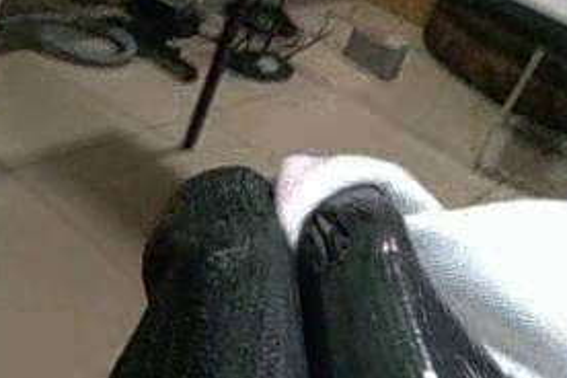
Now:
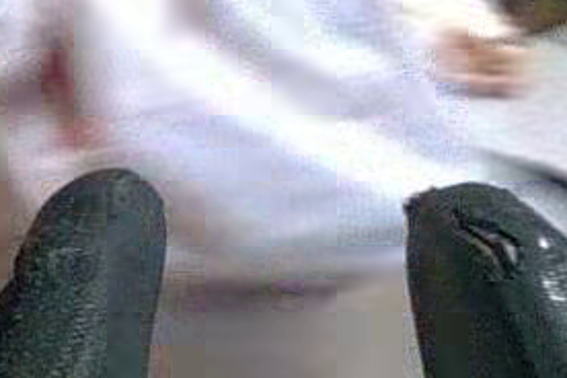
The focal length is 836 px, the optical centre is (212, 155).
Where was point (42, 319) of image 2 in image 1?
on the gripper
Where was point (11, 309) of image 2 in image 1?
on the gripper
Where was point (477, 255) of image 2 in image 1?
on the gripper
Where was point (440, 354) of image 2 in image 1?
on the gripper
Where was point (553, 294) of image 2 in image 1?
on the gripper
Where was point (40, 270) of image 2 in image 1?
on the gripper
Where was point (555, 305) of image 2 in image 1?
on the gripper
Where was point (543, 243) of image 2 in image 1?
on the gripper
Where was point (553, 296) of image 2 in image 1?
on the gripper
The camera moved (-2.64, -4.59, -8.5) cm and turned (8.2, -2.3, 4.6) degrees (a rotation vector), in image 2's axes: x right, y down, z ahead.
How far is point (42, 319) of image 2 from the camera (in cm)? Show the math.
Same point in image 1: it moves with the camera, so can't triangulate
Depth by eye ≈ 6.9 cm
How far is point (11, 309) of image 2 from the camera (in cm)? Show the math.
Same point in image 1: it moves with the camera, so can't triangulate
Depth by eye ≈ 7.0 cm
